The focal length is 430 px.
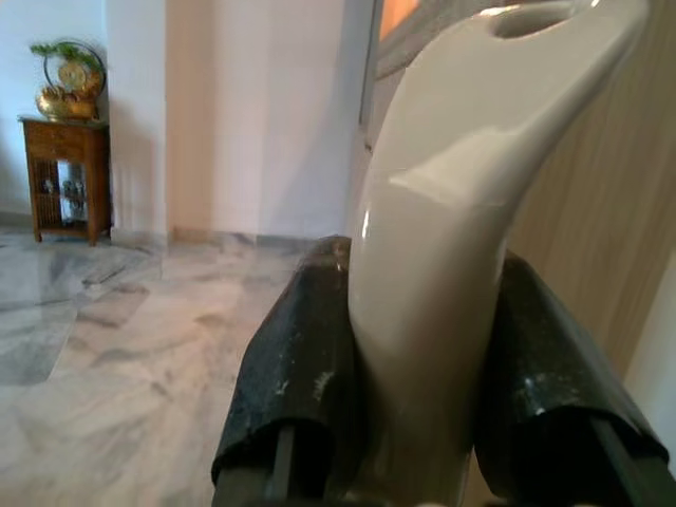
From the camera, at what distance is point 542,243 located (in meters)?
0.833

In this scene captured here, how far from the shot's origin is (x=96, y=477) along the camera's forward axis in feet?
3.394

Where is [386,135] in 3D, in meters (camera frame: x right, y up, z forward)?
(0.007, 0.017, 0.066)

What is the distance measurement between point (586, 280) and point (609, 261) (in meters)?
0.056

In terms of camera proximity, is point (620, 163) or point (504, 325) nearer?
point (504, 325)

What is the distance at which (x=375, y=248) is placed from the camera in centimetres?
5.8

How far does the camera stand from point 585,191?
81.0cm

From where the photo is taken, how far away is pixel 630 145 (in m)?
0.801

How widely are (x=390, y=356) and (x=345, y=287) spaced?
0.014 metres

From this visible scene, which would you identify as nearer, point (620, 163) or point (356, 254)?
point (356, 254)

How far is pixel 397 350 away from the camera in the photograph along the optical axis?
60mm

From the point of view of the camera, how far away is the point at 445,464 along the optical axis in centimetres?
6.6

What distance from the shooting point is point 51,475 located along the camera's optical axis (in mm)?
1026

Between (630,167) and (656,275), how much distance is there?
8.97 inches

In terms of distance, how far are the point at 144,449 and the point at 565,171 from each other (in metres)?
1.217

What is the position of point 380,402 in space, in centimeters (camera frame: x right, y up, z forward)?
(0.6, -2.4, 6.4)

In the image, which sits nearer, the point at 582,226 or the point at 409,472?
the point at 409,472

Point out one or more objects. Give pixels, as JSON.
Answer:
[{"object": "dustpan handle", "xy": [444, 242]}]
